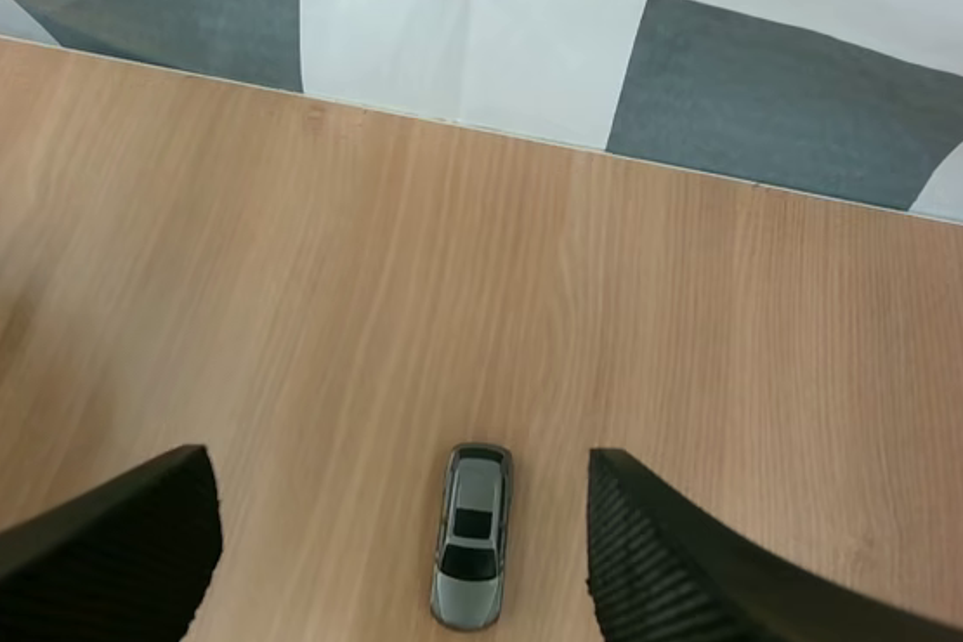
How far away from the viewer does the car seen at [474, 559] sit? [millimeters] 243
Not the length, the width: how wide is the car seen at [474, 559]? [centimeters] 2.5
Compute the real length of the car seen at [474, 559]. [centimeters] 6.6
